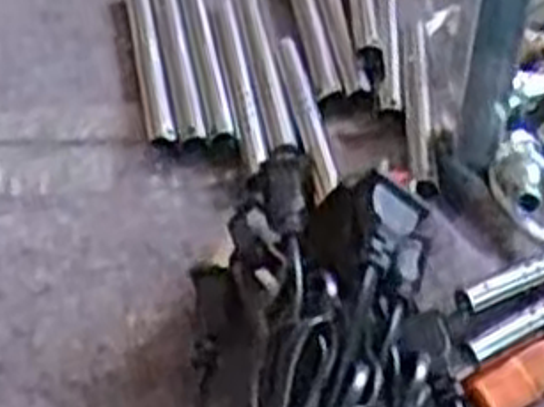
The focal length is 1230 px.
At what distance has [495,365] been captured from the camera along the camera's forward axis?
41.7 centimetres

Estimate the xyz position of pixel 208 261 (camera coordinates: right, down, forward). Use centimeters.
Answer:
(-2.2, 2.0, 42.5)

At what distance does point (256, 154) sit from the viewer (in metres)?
0.468

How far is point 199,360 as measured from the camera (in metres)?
0.412

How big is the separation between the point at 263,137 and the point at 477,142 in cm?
8.5

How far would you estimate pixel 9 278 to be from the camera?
430 mm

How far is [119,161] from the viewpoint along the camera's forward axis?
1.493 ft

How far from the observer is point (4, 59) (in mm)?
491

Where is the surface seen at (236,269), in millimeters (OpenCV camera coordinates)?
(-12, 23, 423)

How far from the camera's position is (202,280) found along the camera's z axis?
42.4 centimetres

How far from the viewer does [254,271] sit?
16.69 inches

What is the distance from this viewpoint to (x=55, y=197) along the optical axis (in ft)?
1.463

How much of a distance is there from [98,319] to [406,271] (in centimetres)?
10.7

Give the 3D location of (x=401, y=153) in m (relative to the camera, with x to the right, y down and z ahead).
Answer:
(0.051, -0.020, 0.485)
